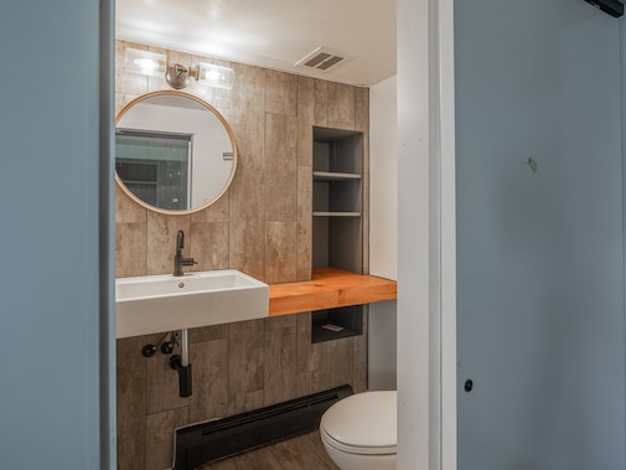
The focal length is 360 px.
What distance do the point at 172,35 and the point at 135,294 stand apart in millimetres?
1285

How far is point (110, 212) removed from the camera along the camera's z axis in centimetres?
51

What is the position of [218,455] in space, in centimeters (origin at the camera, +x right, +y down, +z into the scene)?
(-50, 118, 192)

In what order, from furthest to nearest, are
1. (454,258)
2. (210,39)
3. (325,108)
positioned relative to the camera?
1. (325,108)
2. (210,39)
3. (454,258)

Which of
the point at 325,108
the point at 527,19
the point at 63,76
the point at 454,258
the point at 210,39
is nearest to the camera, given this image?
the point at 63,76

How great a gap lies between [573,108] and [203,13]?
4.82 ft

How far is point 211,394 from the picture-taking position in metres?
2.01

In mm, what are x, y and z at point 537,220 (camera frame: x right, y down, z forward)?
(608, -40, 983)

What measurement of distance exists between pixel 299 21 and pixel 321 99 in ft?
2.36

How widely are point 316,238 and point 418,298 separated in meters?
1.92

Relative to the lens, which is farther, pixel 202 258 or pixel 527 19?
pixel 202 258

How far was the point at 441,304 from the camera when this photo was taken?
2.76 feet

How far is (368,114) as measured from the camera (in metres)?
2.54

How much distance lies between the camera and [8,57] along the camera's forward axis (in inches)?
17.3

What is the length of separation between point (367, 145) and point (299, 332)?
4.46 ft

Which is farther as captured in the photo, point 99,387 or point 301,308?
point 301,308

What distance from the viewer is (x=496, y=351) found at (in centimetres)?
89

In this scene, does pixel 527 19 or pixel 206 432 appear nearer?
pixel 527 19

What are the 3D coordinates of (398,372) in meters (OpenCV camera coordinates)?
(0.22, 0.36, 0.94)

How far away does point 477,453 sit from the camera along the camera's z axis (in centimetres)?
85

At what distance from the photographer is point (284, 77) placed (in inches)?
87.3

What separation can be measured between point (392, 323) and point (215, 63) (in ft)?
6.29

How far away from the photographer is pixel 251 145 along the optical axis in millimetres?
2132
